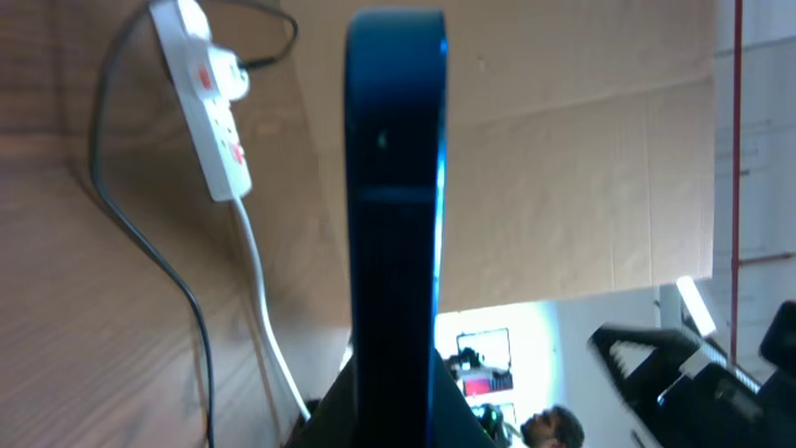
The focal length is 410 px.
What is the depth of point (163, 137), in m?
0.37
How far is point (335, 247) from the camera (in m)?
0.88
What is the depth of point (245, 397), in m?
0.43
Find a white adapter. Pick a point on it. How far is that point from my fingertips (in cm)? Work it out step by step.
Where the fingertips would meet: at (396, 367), depth ≈ 9.5 cm
White adapter: at (212, 82), depth ≈ 38.0 cm
Forward = object depth - fingertip depth = 38.0 - 9.5 = 28.5 cm
Right of the fingertips ≈ -17.8 cm
Down from the fingertips ≈ -16.8 cm
Distance = sqrt(forward^2 + right^2 + down^2) = sqrt(28.5^2 + (-17.8)^2 + (-16.8)^2) = 37.6 cm
